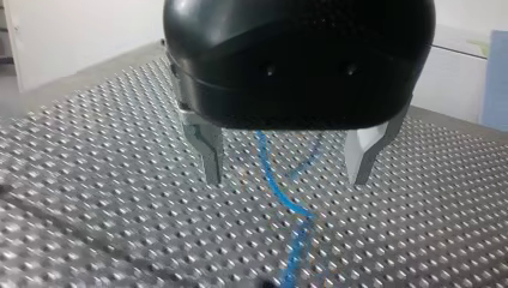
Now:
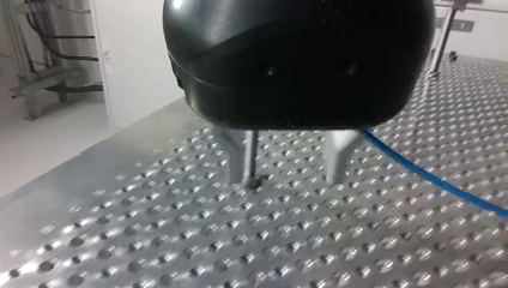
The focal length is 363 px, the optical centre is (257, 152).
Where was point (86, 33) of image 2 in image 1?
out of view
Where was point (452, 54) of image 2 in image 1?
hidden
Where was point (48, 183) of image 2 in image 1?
out of view
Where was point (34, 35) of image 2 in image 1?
out of view
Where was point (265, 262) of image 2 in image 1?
out of view
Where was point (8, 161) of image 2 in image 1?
out of view
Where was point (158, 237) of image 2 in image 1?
out of view
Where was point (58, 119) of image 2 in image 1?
out of view
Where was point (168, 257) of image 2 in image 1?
out of view
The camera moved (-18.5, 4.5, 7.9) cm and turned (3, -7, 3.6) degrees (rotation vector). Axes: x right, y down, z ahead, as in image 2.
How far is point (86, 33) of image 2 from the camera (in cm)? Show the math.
Match in image 1: out of view, so can't triangulate
Depth by eye ≈ 181.9 cm
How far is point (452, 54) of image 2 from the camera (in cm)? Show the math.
Match in image 1: hidden, so can't triangulate
Depth by eye ≈ 61.8 cm
